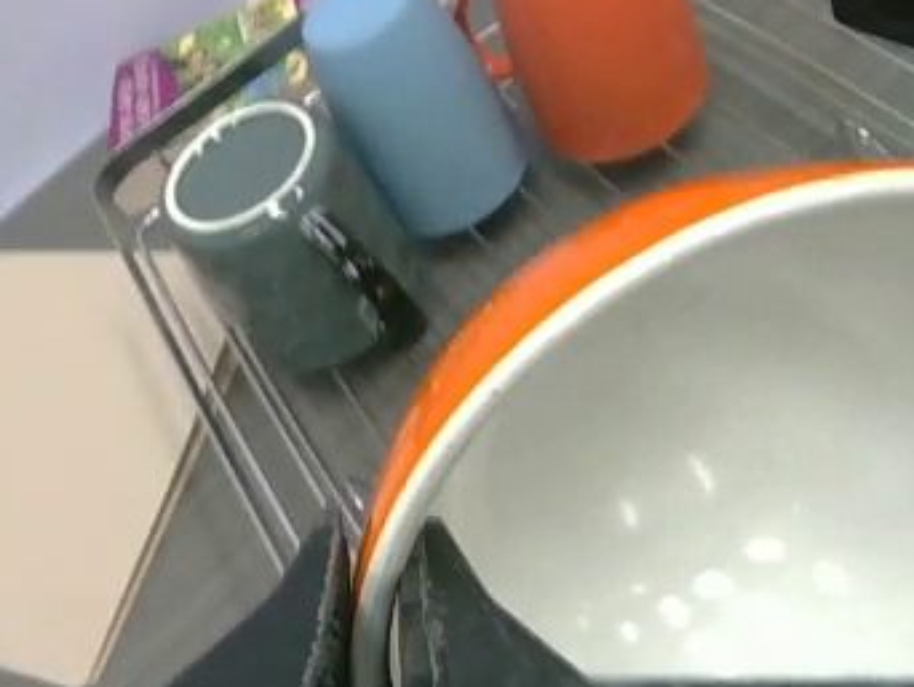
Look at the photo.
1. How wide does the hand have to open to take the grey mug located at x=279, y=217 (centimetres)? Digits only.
8.4
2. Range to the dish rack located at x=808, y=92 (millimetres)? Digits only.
485
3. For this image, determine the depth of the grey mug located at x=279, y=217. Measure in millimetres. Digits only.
413
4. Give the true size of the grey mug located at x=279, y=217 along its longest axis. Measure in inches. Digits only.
4.7
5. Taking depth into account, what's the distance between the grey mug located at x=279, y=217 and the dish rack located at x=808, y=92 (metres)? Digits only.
0.258
